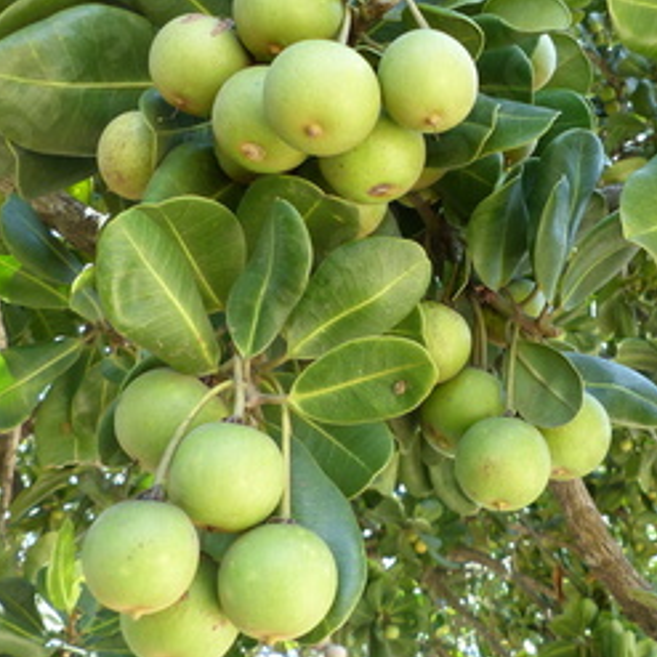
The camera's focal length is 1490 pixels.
<question>Would the small green fruit @ (277, 581) go between two walls 0.02 metres apart? (yes/no)</question>
<answer>No.</answer>
<question>What is the distance between the camera and the small green fruit @ (277, 581)?</question>
<answer>0.447 metres.</answer>
